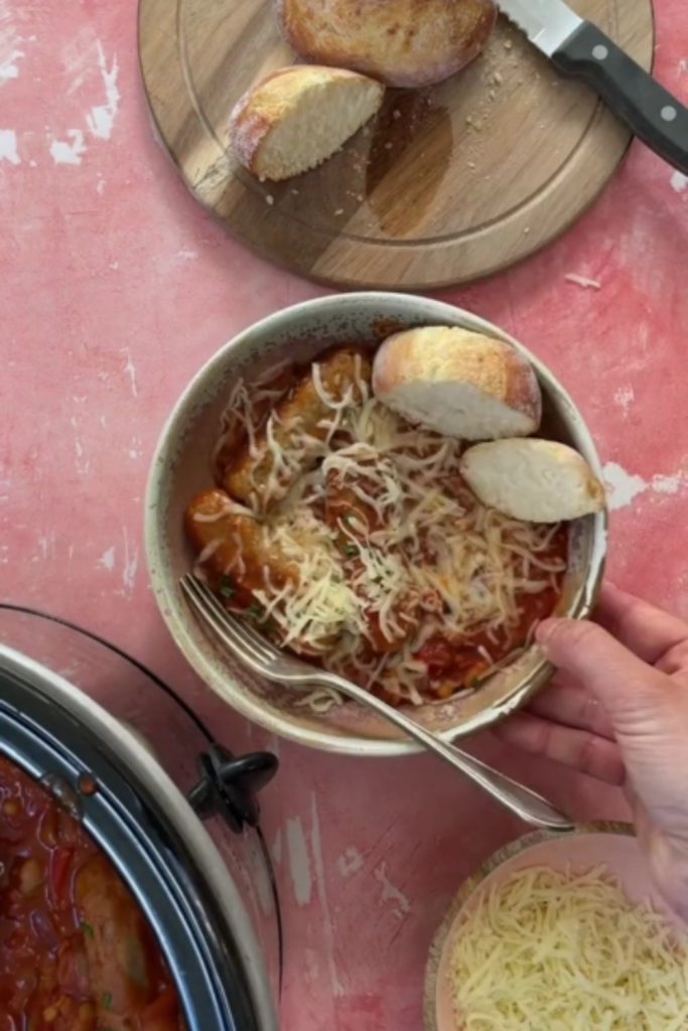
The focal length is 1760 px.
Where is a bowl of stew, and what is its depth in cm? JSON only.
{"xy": [325, 553], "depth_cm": 70.7}
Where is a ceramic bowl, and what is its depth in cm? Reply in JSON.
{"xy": [195, 475], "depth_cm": 72.0}
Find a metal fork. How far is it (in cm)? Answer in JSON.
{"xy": [312, 676], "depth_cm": 69.9}
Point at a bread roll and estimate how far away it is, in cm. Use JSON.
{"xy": [457, 384], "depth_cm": 67.5}
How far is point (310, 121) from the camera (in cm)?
72.2
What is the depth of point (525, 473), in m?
0.69
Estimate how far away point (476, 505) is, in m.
0.71
